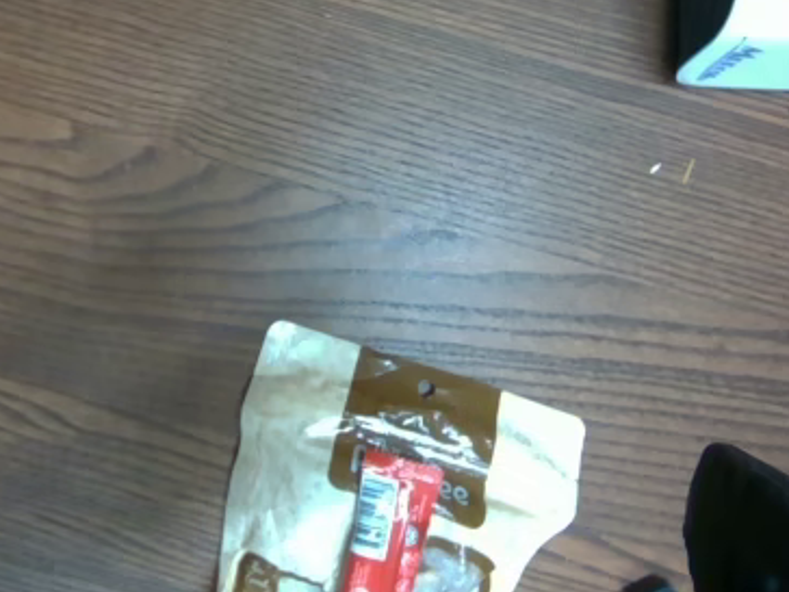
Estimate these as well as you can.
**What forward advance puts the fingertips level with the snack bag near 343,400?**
~183 mm

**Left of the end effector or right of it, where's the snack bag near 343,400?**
right

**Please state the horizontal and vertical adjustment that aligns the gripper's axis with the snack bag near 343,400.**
right 19 mm; down 133 mm

